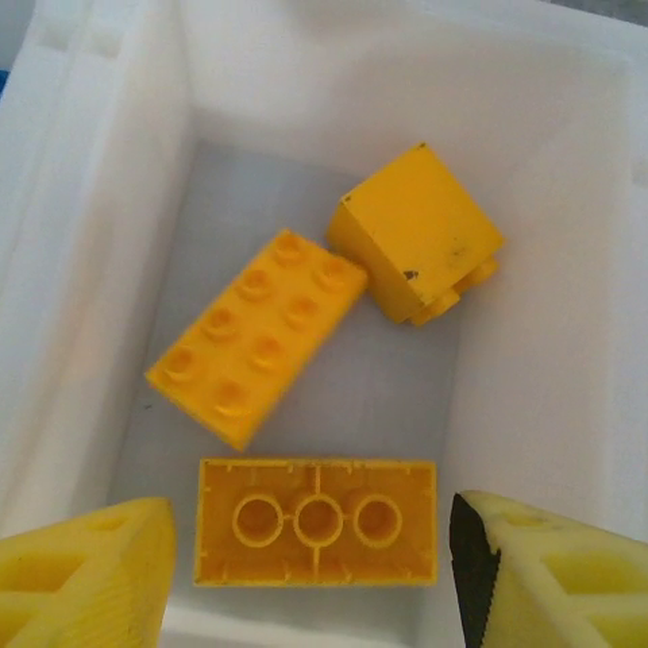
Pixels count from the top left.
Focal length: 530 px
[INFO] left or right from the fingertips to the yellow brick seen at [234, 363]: left
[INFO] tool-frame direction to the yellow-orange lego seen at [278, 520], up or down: down
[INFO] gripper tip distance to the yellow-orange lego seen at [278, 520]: 4.7 cm
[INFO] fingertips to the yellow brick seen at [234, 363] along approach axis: 5.2 cm
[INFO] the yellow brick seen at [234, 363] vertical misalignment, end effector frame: up by 0.2 cm
